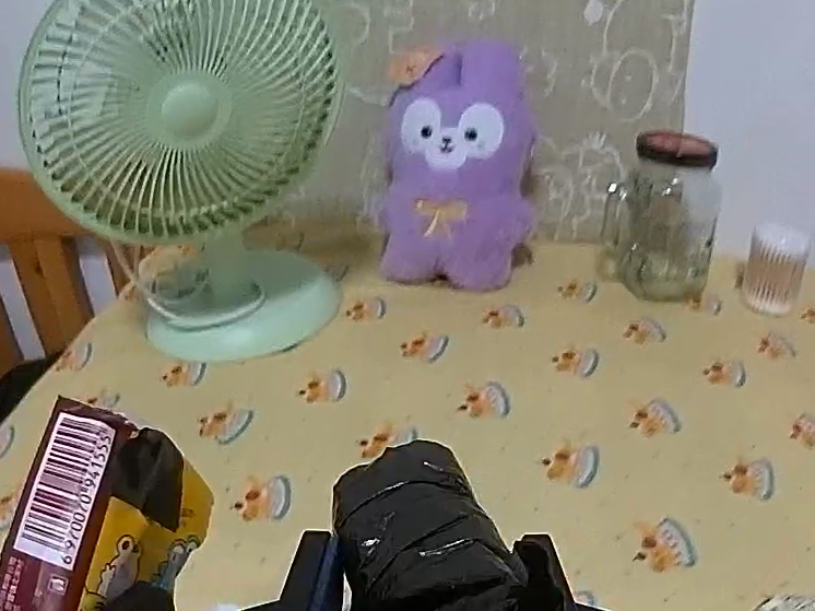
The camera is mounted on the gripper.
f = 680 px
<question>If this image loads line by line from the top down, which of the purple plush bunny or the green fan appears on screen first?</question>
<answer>the green fan</answer>
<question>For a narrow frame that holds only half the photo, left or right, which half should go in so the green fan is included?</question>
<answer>left</answer>
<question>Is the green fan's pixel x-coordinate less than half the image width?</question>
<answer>yes</answer>
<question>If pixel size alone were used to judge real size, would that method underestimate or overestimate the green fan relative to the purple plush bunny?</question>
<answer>overestimate</answer>
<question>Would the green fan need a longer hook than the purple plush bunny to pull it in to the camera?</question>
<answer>no</answer>
